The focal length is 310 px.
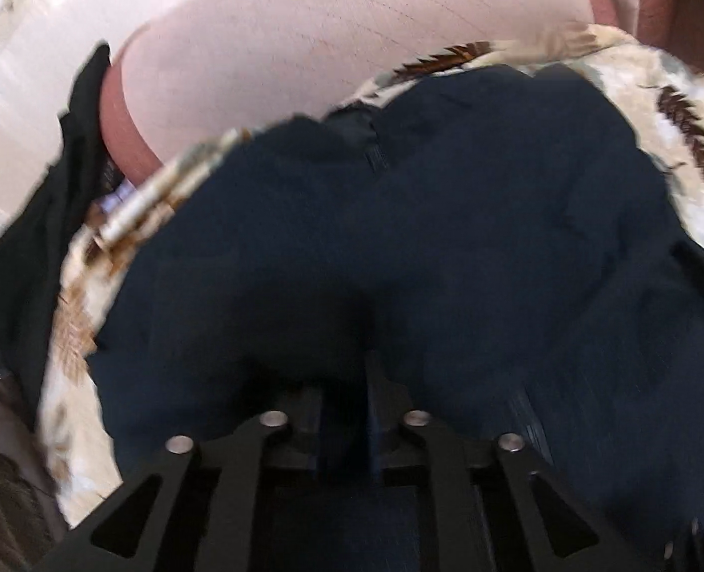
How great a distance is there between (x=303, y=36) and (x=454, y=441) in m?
0.338

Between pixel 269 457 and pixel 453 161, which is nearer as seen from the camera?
pixel 269 457

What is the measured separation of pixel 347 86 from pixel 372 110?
0.303ft

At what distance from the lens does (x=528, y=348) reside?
0.418 ft

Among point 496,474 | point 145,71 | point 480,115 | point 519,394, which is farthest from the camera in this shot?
point 145,71

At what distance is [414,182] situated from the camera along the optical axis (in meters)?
0.177

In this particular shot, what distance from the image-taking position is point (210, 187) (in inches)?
9.32

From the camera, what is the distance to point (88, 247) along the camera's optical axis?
283mm

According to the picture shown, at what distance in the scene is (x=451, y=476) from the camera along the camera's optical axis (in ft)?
0.189

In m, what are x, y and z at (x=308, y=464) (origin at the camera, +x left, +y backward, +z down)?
(0.010, -0.067, 0.044)

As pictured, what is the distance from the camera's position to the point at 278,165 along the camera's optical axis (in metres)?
0.223

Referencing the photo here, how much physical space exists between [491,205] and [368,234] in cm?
7.3

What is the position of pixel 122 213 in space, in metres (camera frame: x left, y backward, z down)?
(0.268, -0.283, -0.083)

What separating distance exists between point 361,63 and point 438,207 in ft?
0.690

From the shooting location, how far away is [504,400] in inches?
4.82

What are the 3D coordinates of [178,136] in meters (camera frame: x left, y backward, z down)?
(0.200, -0.288, -0.172)

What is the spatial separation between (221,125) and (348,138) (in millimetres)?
175

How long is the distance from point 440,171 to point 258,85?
0.747ft

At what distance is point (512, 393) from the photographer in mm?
122

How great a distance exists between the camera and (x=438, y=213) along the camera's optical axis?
0.166m

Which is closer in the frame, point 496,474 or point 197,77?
point 496,474

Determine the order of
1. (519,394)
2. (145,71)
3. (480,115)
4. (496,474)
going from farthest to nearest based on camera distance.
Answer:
(145,71), (480,115), (519,394), (496,474)

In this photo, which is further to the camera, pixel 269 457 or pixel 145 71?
pixel 145 71
